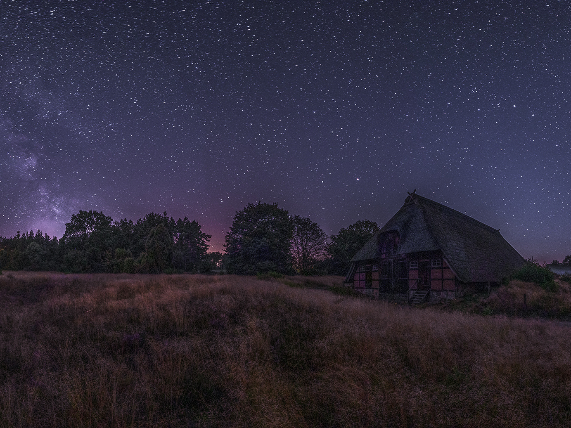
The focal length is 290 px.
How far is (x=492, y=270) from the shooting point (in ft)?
74.0

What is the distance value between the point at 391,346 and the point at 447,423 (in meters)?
2.41

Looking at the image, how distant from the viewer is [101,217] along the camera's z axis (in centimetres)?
5237

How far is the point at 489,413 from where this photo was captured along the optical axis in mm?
4054

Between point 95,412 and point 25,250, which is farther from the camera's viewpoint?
point 25,250

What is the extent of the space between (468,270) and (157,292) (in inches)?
741

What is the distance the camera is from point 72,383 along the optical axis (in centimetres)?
405

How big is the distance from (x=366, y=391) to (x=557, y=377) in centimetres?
362

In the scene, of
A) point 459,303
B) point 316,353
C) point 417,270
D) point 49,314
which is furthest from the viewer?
point 417,270

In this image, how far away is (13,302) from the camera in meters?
11.8

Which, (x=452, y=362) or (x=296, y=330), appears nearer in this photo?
(x=452, y=362)

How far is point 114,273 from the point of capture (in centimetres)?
2792

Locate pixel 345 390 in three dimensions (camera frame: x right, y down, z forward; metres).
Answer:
(0.83, 2.48, 4.17)

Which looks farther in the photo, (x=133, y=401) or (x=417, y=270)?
(x=417, y=270)

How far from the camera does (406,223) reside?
23.4 metres

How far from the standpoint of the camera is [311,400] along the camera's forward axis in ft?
13.7

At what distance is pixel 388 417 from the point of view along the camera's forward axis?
379cm

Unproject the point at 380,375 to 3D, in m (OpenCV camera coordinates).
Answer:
(1.48, 2.56, 4.73)

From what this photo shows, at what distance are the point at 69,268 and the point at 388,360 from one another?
55.0 metres

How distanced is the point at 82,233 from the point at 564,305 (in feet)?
199

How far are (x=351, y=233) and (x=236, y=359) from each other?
1810 inches

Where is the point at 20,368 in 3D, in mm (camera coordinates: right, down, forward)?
(-4669, 2716, 4891)

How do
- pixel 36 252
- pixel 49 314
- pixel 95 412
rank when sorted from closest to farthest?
pixel 95 412
pixel 49 314
pixel 36 252
